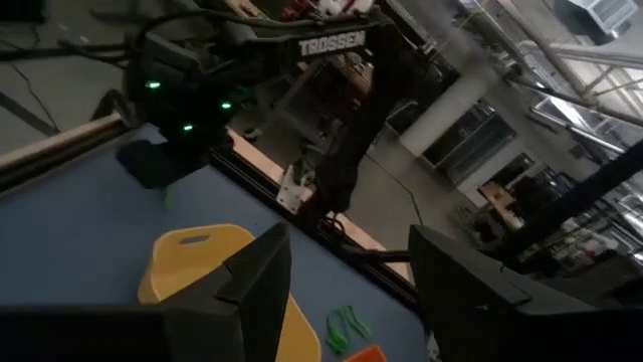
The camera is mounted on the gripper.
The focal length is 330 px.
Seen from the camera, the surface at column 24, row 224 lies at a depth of 34 cm.
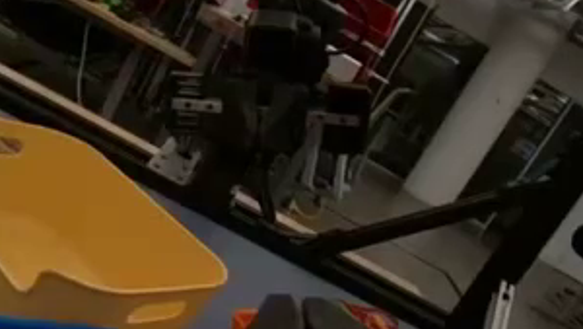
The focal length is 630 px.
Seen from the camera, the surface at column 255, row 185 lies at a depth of 78 cm.
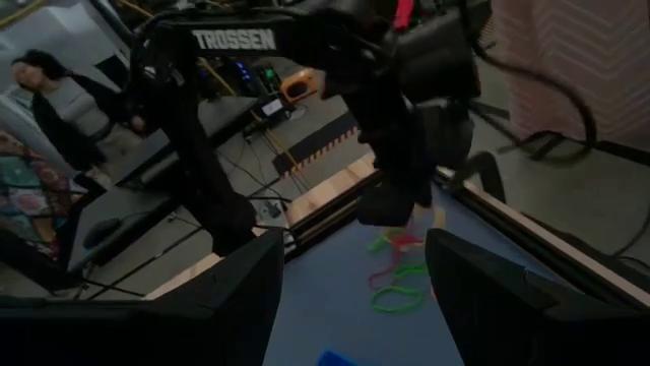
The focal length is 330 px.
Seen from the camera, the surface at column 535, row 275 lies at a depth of 7 cm.
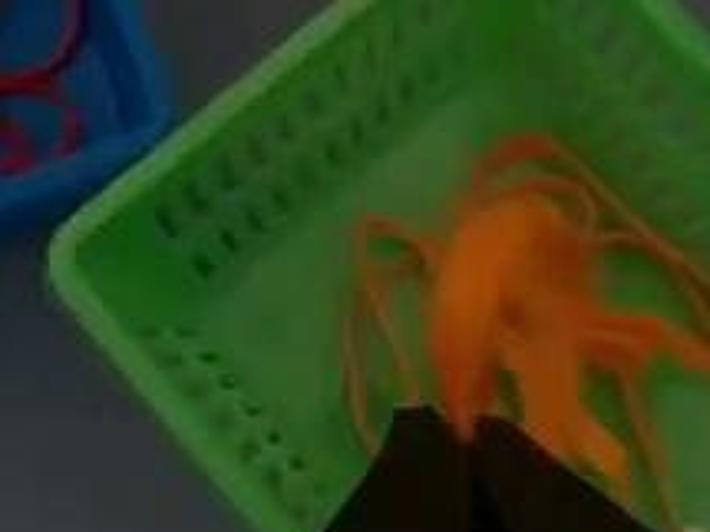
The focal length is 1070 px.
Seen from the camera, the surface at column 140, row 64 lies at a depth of 19 cm.
